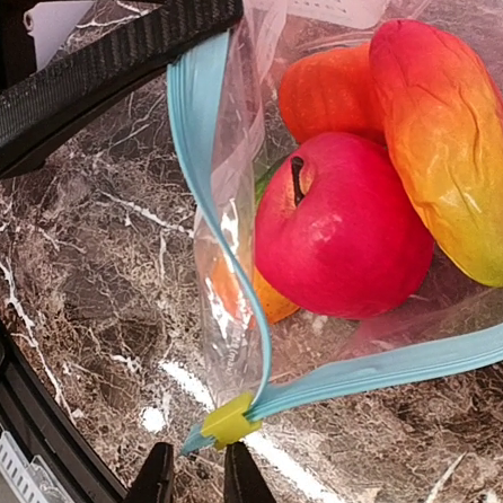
- i need the depth for the bag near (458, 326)
I need it in cm.
- about 18.8 centimetres
- What is the separation between the fingertips and the food near (452, 143)? I need it in cm.
- about 11.6 centimetres
- From the wrist camera, does the bag show up left or right of the gripper?
- right
